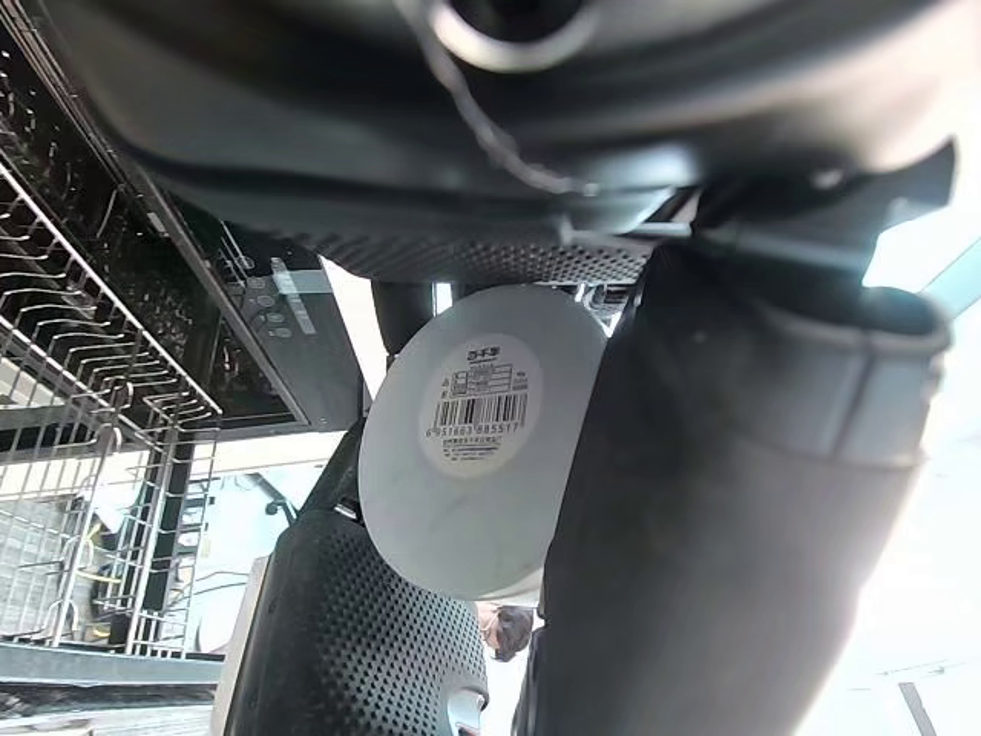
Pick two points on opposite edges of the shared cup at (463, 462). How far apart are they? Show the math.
Real size ≈ 5.9 cm
Edge pixels: (428, 589), (513, 285)
Size in pixels = √((513 - 428)² + (589 - 285)²) = 316 px
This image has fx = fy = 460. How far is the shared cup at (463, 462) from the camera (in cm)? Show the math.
Distance = focal length · real size / size in pixels = 460 · 5.9 / 316 = 8.6 cm
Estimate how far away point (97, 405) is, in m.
0.577
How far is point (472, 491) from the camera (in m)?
0.080
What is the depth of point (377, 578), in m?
0.117
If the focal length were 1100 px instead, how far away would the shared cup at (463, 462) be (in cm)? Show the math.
Distance = focal length · real size / size in pixels = 1100 · 5.9 / 316 = 20.5 cm
